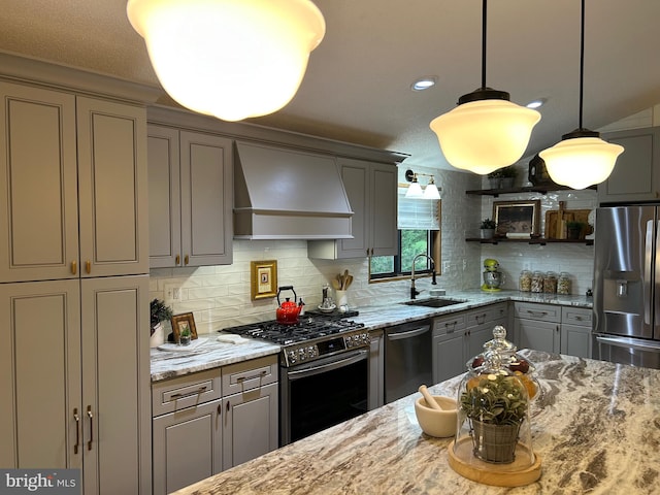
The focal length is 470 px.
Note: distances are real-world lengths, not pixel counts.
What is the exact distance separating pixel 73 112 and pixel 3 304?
87cm

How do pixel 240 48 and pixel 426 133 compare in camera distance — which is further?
pixel 426 133

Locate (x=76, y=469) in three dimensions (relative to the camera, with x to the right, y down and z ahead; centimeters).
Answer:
(-114, 100, 214)

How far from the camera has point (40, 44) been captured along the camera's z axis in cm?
207

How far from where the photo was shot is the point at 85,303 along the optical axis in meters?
2.15

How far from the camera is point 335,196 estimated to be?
3613 millimetres

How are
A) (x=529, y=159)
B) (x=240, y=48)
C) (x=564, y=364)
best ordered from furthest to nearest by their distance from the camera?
(x=529, y=159), (x=564, y=364), (x=240, y=48)

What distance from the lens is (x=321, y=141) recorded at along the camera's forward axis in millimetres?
3611

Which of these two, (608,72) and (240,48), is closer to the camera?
(240,48)

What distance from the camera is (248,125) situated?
311 centimetres

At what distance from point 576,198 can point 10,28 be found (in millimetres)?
5152

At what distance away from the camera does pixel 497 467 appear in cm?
138

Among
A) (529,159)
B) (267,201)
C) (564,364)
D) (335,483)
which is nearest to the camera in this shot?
(335,483)

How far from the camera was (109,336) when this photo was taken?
2.23 m

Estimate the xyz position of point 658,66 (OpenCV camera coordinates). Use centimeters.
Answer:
(245, -135, 353)

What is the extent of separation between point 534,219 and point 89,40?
4.78 metres

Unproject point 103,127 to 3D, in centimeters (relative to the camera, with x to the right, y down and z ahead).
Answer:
(-105, -56, 219)

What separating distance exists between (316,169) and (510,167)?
3.00m

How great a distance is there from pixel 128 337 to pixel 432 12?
7.32 ft

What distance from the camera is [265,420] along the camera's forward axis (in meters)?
2.84

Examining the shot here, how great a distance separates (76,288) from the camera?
2123 millimetres

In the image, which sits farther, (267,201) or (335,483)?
(267,201)

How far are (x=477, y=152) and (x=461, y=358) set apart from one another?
3511mm
